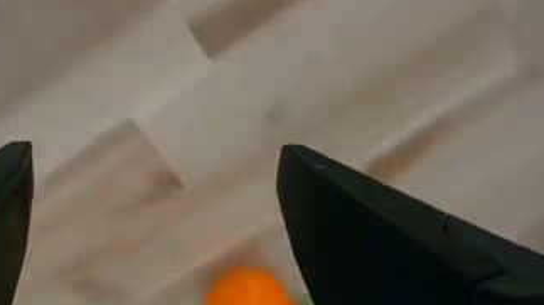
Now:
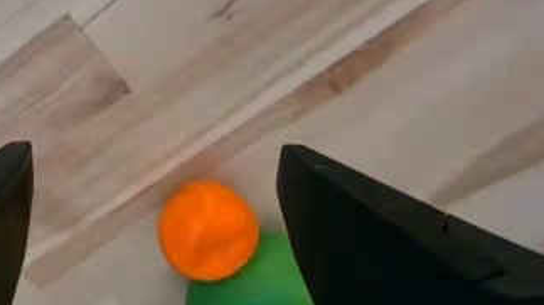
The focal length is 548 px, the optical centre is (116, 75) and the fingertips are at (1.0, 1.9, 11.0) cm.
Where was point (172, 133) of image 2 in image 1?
[219, 224]
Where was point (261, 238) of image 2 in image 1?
out of view
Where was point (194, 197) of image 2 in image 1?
[238, 285]
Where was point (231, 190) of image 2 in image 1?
[272, 278]
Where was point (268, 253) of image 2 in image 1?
out of view
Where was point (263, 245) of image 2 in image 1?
out of view
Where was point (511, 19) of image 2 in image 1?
[531, 126]
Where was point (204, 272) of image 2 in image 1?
out of view
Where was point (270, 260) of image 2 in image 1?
out of view
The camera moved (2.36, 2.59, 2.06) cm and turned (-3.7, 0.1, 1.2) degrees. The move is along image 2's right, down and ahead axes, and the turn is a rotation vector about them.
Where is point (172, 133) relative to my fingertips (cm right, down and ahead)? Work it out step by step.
Match in image 1: (219, 224)
Lens distortion: small
Without the rotation = (219, 224) rotated by (3.7, -0.1, -1.2) degrees = (219, 184)
Disparity in y = 184 - 133 = 51 px
Pixels from centre = 184 - 75 = 109 px
Depth = (focal length × move down - pixels from centre × move ahead) / disparity = (548 × 2.59 - 109 × 2.06) / 51 = (1419.32 - 224.54) / 51 = 1194.78 / 51 = 23.4 cm
Right of the camera = (x - centre x) × depth / focal length = (172 - 116) × 23.4 / 548 = 2.4 cm
Down from the camera = (y - centre y) × depth / focal length = (133 - 75) × 23.4 / 548 = 2.5 cm
From the fingertips = (right, down, depth) - fingertips = (2.4, 2.5, 23.4) - (1.0, 1.9, 11.0) = (1.4, 0.6, 12.4) cm
Between the fingers? no
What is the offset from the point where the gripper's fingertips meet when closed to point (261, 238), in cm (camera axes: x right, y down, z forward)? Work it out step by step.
Match in image 1: out of view, so can't triangulate
Depth ≈ 24.8 cm
Right of the camera = (x - centre x) × depth / focal length = (261 - 116) × 24.8 / 548 = 6.6 cm
Down from the camera = (y - centre y) × depth / focal length = (238 - 75) × 24.8 / 548 = 7.4 cm
From the fingertips = (right, down, depth) - fingertips = (6.6, 7.4, 24.8) - (1.0, 1.9, 11.0) = (5.6, 5.5, 13.8) cm
Between the fingers? no
